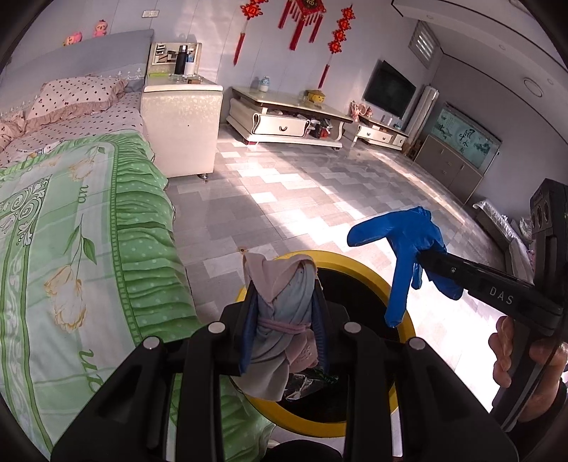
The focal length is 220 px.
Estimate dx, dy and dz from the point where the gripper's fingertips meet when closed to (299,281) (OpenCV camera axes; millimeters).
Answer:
(7, -11, -30)

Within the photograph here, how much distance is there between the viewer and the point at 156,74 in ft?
3.764

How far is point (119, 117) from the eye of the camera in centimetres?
74.0

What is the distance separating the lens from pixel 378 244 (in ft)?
4.435

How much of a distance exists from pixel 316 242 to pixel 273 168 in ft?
2.580

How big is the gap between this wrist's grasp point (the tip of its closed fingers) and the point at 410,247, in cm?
11.0

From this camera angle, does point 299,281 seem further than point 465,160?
No

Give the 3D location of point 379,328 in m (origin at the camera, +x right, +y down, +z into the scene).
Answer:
(0.160, 0.165, 0.318)

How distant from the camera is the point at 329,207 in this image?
1.492 meters

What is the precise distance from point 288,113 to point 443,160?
141.18 inches

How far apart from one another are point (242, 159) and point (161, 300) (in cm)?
157.4

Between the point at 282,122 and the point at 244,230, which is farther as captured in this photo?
the point at 282,122

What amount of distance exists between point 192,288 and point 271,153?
1.471 metres

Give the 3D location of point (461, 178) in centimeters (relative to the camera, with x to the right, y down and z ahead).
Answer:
(352.8, -105.4, 321.8)

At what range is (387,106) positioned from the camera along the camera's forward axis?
10.958 ft

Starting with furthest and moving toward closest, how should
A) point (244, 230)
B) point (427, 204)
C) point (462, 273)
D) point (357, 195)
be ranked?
point (427, 204)
point (357, 195)
point (244, 230)
point (462, 273)

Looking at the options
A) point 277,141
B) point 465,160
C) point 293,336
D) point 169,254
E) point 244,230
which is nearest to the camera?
point 293,336

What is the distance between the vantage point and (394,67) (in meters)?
2.697

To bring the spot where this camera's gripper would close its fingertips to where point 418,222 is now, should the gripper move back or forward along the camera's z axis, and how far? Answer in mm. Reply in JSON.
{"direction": "forward", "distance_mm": 40}

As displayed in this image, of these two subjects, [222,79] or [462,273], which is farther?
[222,79]

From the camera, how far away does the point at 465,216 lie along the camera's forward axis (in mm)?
2756

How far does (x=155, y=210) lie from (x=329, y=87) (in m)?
3.066

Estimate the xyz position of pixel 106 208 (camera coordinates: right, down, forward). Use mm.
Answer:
(-324, -41, 296)

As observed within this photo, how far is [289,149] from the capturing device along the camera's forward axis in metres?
2.106

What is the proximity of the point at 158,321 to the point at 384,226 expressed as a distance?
26.9 cm

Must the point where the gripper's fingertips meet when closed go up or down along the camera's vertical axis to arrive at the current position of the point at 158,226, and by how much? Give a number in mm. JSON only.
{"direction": "up", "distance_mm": 42}

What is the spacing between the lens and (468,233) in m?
2.220
